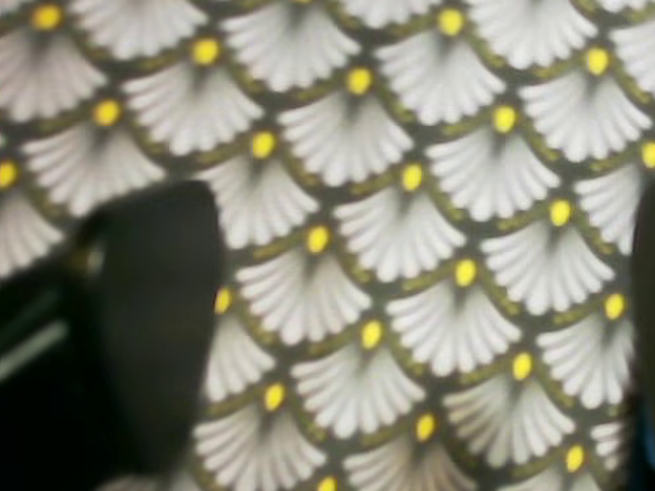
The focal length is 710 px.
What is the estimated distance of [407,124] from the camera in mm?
177

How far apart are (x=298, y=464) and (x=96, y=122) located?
97 mm

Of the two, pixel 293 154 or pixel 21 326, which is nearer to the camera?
pixel 21 326

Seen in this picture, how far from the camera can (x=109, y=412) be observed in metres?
0.084

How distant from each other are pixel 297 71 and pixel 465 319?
74 millimetres

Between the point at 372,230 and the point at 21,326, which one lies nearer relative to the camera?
the point at 21,326

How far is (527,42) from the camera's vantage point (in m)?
0.176

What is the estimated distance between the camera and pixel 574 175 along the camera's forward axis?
6.85 inches

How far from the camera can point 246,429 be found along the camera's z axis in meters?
0.178

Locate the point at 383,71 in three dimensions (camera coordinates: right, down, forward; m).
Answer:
(0.015, -0.043, 0.178)

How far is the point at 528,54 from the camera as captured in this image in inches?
6.92

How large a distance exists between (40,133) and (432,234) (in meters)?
0.098

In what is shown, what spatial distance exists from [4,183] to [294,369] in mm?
83

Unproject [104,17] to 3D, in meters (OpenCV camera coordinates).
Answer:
(-0.053, -0.055, 0.185)

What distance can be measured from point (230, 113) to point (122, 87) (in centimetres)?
2.7

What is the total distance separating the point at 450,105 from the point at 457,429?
0.266 feet

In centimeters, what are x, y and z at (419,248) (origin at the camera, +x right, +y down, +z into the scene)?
(2.3, 0.1, 17.6)

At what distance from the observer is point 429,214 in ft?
0.578

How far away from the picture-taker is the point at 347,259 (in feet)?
0.581

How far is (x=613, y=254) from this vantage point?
0.172 m
